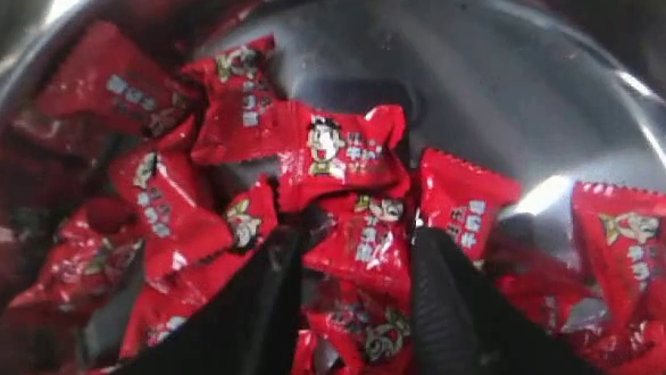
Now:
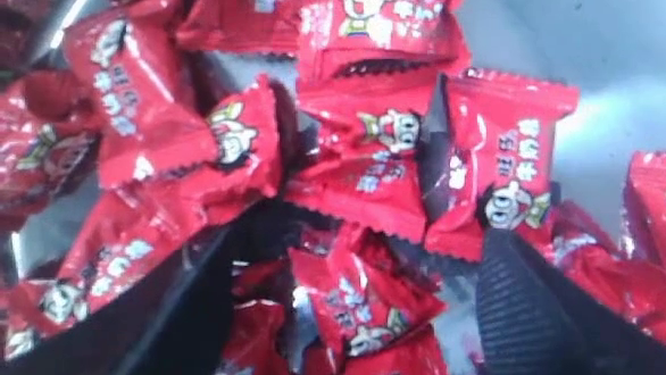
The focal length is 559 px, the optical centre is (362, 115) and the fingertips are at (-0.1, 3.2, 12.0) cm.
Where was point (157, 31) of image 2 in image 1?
[179, 156]
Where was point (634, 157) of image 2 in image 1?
[576, 186]
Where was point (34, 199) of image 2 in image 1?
[98, 297]
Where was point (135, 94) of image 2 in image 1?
[168, 206]
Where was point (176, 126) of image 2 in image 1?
[200, 225]
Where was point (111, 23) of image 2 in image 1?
[146, 155]
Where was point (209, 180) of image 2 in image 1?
[229, 262]
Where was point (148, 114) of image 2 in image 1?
[179, 219]
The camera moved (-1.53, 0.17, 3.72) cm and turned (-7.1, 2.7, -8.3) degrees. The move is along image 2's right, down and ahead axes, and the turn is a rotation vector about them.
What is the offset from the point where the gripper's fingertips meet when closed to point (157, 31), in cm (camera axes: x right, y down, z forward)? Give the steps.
In image 1: (179, 156)
Lens distortion: small
With the camera's turn undone = (179, 156) rotated by (7.1, -2.7, 8.3) degrees = (150, 58)
Shift in y = 58 - 31 = 27 px
Pixels from centre = 58 - 115 = -57 px
Depth = (focal length * move down - pixels from centre * move ahead) / shift = (559 * 0.17 - (-57) * 3.72) / 27 = (95.03 - (-212.04)) / 27 = 307.07 / 27 = 11.4 cm
Right of the camera = (x - centre x) * depth / focal length = (157 - 362) * 11.4 / 559 = -4.2 cm
Down from the camera = (y - centre y) * depth / focal length = (31 - 115) * 11.4 / 559 = -1.7 cm
Offset = (right, down, depth) - fingertips = (-4.2, -1.7, 11.4) - (-0.1, 3.2, 12.0) = (-4.1, -4.9, -0.6) cm
Between the fingers? no
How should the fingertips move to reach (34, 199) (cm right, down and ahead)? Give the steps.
In image 1: (98, 297)
Lens distortion: small, but there's too little parallax to triangulate reliably
Depth ≈ 11.9 cm
Right of the camera = (x - centre x) * depth / focal length = (34 - 362) * 11.9 / 559 = -7.0 cm
Down from the camera = (y - centre y) * depth / focal length = (199 - 115) * 11.9 / 559 = 1.8 cm
Offset = (right, down, depth) - fingertips = (-7.0, 1.8, 11.9) - (-0.1, 3.2, 12.0) = (-6.9, -1.4, -0.1) cm
Between the fingers? no
